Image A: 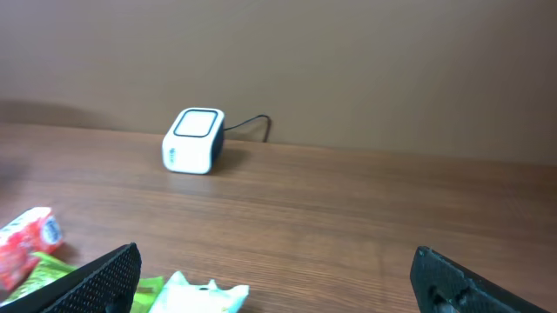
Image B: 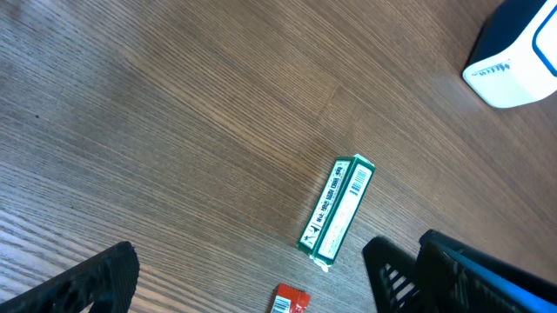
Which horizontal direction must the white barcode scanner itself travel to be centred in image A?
right
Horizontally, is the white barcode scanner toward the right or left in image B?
right
